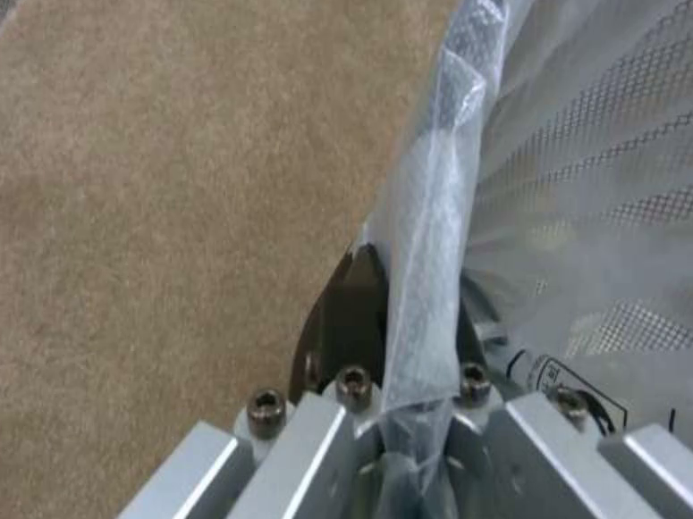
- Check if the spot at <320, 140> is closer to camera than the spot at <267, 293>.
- no
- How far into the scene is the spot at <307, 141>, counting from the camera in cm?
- 45.9 cm
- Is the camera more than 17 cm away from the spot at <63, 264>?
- yes
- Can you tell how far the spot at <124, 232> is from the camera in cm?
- 38.1 cm
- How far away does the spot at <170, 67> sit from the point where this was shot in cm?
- 44.6 cm
